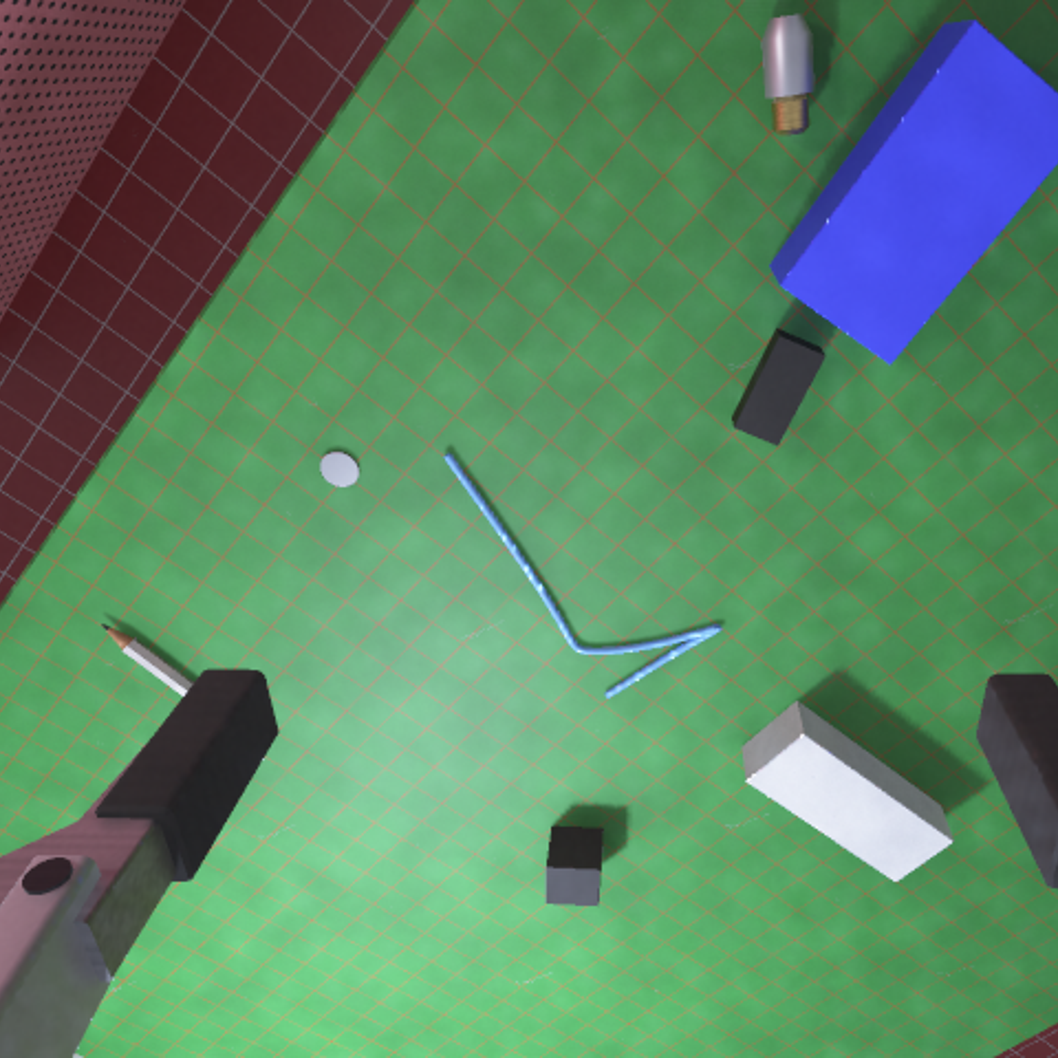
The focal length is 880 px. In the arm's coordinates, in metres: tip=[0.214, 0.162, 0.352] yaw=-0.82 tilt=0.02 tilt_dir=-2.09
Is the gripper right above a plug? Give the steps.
Plug: pixel (787, 71)
Going straight down, the gripper lands at: (647, 282)
Offset right in the picture: about 0.053 m
Offset up in the picture: about 0.080 m
Picture right, in the arm's axes = (cos(yaw), sin(yaw)) = (cos(-0.82), sin(-0.82)) = (0.682, -0.731)
Picture up, in the arm's axes = (-sin(yaw), cos(yaw)) = (0.731, 0.682)
Move = offset right * picture right + offset up * picture up = 0.053 * (0.682, -0.731) + 0.080 * (0.731, 0.682) = (0.095, 0.016) m
Target = tip + move = (0.214, 0.162) + (0.095, 0.016) = (0.309, 0.178) m
Distance to move = sqrt(0.095^2 + 0.016^2) = 0.096 m
Lined up (within 0.02 m)? 0.096 >= 0.02, so no
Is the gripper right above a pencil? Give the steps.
Pencil: pixel (150, 660)
Going straight down, the gripper lands at: (647, 282)
Offset right in the picture: about -0.266 m
Offset up in the picture: about -0.198 m
Picture right, in the arm's axes = (cos(yaw), sin(yaw)) = (cos(-0.82), sin(-0.82)) = (0.682, -0.731)
Picture up, in the arm's axes = (-sin(yaw), cos(yaw)) = (0.731, 0.682)
Move = offset right * picture right + offset up * picture up = -0.266 * (0.682, -0.731) + (-0.198) * (0.731, 0.682) = (-0.326, 0.059) m
Target = tip + move = (0.214, 0.162) + (-0.326, 0.059) = (-0.112, 0.221) m
Distance to move = sqrt((-0.326)^2 + 0.059^2) = 0.331 m
Lined up (within 0.02 m)? 0.331 >= 0.02, so no
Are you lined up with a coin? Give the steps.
Coin: pixel (340, 468)
Going straight down, the gripper lands at: (647, 282)
Offset right in the picture: about -0.148 m
Offset up in the picture: about -0.088 m
Picture right, in the arm's axes = (cos(yaw), sin(yaw)) = (cos(-0.82), sin(-0.82)) = (0.682, -0.731)
Picture up, in the arm's axes = (-sin(yaw), cos(yaw)) = (0.731, 0.682)
Move = offset right * picture right + offset up * picture up = -0.148 * (0.682, -0.731) + (-0.088) * (0.731, 0.682) = (-0.165, 0.048) m
Target = tip + move = (0.214, 0.162) + (-0.165, 0.048) = (0.049, 0.210) m
Distance to move = sqrt((-0.165)^2 + 0.048^2) = 0.172 m
Lined up (within 0.02 m)? 0.172 >= 0.02, so no
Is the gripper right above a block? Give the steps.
Block: pixel (776, 386)
Going straight down, the gripper lands at: (647, 282)
Offset right in the picture: about 0.057 m
Offset up in the picture: about -0.043 m
Picture right, in the arm's axes = (cos(yaw), sin(yaw)) = (cos(-0.82), sin(-0.82)) = (0.682, -0.731)
Picture up, in the arm's axes = (-sin(yaw), cos(yaw)) = (0.731, 0.682)
Move = offset right * picture right + offset up * picture up = 0.057 * (0.682, -0.731) + (-0.043) * (0.731, 0.682) = (0.007, -0.071) m
Target = tip + move = (0.214, 0.162) + (0.007, -0.071) = (0.221, 0.091) m
Distance to move = sqrt(0.007^2 + (-0.071)^2) = 0.071 m
Lined up (within 0.02 m)? 0.071 >= 0.02, so no
